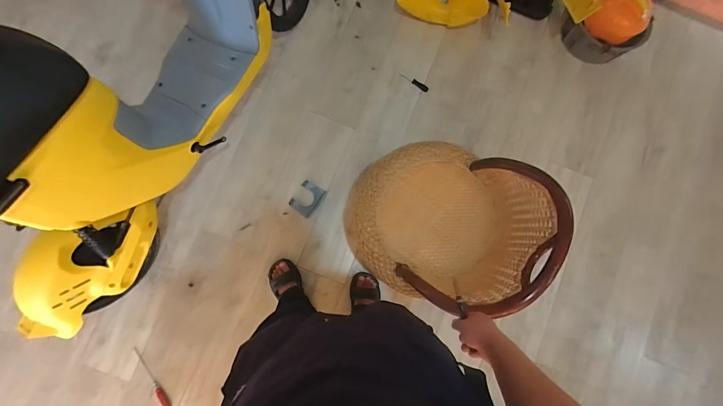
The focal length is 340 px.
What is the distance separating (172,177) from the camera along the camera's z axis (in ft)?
3.48

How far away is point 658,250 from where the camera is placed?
1.39 meters

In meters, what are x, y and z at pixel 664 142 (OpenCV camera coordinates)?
(1.261, -0.253, 1.421)

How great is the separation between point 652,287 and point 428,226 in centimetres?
110.3

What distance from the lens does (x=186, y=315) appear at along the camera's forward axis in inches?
49.42

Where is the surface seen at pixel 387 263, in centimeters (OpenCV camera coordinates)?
(7.9, 18.0, 102.0)

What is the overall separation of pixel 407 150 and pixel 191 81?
2.388ft

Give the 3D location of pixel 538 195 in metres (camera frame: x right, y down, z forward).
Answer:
(0.457, -0.018, 0.881)

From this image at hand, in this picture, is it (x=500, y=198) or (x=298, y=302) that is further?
(x=298, y=302)

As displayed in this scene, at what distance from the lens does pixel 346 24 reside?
140.8cm

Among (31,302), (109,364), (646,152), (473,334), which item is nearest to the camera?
(473,334)

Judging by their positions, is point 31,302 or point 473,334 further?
point 31,302

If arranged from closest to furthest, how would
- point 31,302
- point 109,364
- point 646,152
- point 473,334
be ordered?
1. point 473,334
2. point 31,302
3. point 109,364
4. point 646,152

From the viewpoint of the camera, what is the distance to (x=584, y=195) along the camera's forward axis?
1421 millimetres

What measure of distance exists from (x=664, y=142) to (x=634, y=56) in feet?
1.25

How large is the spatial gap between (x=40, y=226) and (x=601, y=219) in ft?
6.01

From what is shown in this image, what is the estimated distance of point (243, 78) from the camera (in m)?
1.10

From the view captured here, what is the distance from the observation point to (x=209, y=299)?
50.19 inches

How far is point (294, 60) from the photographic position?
4.530 feet

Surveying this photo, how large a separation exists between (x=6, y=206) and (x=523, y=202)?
119.0 cm

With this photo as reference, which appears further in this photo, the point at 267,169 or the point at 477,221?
the point at 267,169

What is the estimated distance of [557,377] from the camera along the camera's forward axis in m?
1.41

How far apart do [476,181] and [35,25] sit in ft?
5.94
